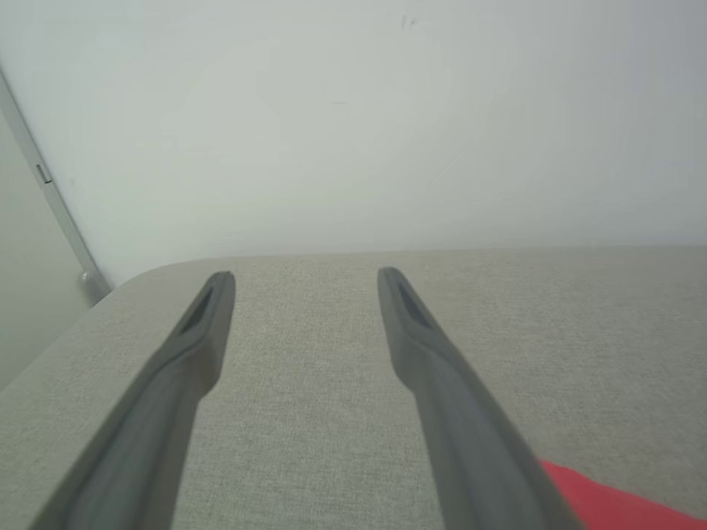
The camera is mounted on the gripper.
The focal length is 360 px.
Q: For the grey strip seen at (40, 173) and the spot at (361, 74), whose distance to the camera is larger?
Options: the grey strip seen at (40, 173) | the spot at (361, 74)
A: the grey strip seen at (40, 173)
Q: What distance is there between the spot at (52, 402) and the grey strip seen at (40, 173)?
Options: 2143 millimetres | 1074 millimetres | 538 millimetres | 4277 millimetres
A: 538 millimetres
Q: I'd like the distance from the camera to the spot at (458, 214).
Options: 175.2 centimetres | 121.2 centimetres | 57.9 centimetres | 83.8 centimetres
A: 57.9 centimetres
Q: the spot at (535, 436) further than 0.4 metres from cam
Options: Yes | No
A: No
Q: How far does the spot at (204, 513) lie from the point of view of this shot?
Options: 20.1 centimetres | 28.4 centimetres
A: 20.1 centimetres
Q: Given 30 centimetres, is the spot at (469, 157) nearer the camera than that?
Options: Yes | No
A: No
